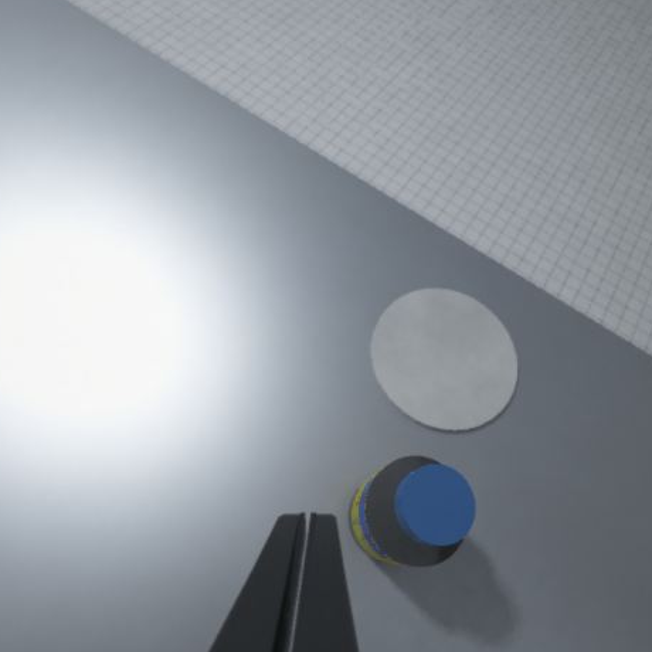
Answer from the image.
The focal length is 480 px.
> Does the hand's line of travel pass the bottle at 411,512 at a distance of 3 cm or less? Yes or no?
no
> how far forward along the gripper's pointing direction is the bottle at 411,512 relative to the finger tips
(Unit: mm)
72 mm
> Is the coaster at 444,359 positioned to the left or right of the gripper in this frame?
right
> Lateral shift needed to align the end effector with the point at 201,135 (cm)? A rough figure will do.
11 cm to the left
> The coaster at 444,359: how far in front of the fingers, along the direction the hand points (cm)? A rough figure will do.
21 cm
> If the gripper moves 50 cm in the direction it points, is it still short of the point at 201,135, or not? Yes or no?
no
